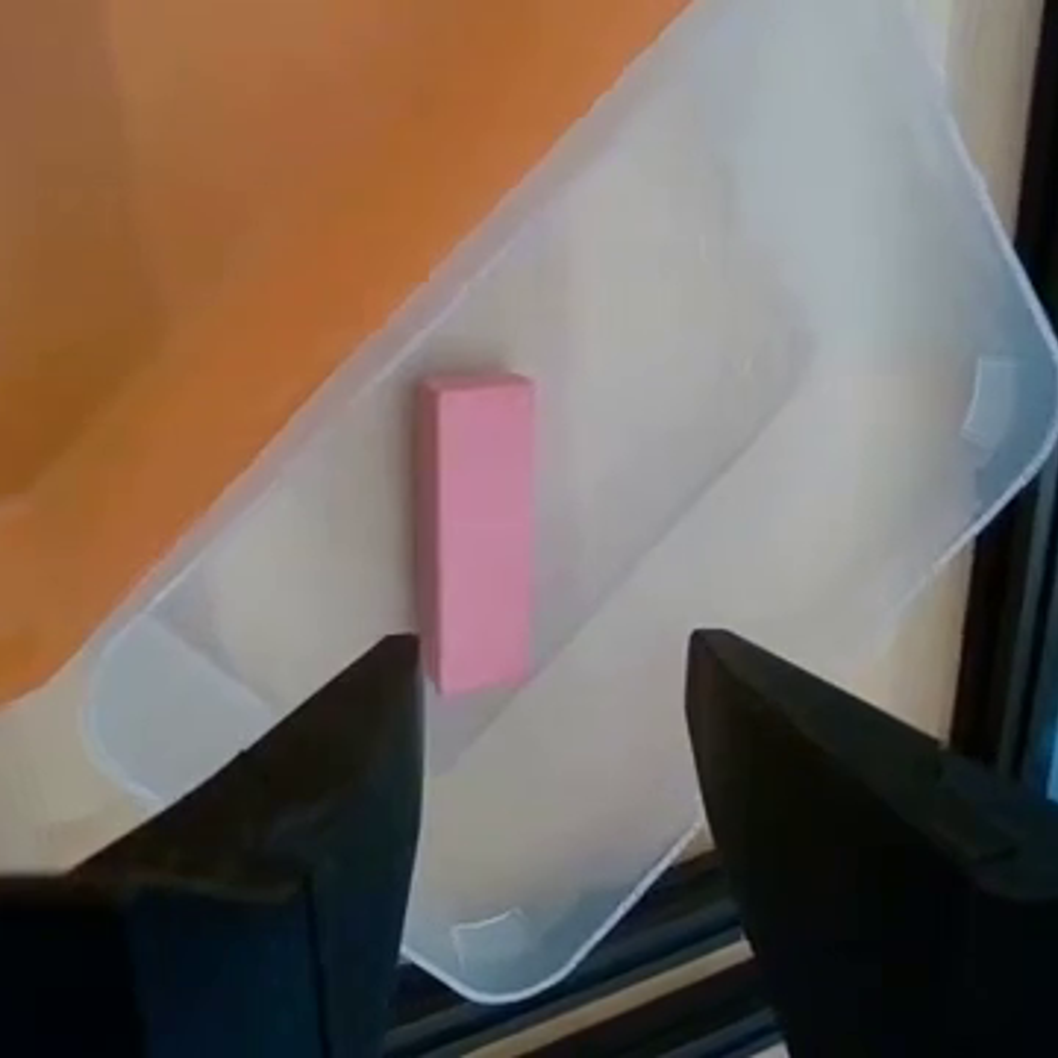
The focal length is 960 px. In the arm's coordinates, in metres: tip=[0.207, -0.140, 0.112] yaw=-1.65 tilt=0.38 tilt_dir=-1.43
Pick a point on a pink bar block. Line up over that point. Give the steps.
Pink bar block: at (480, 530)
Spot straight below the gripper: (311, 473)
Gap right in the picture ≈ 0.036 m
Gap up in the picture ≈ -0.013 m
Picture right, in the arm's axes = (cos(yaw), sin(yaw)) = (cos(-1.65), sin(-1.65)) = (-0.079, -0.997)
Picture up, in the arm's axes = (-sin(yaw), cos(yaw)) = (0.997, -0.079)
Move = gap right × picture right + gap up × picture up = 0.036 × (-0.079, -0.997) + (-0.013) × (0.997, -0.079) = (-0.016, -0.035) m
Target = tip + move = (0.207, -0.140) + (-0.016, -0.035) = (0.191, -0.175) m
Length of the move = √((-0.016)² + (-0.035)²) = 0.038 m
Lined up already (within 0.02 m)? 0.038 ≥ 0.02, so no
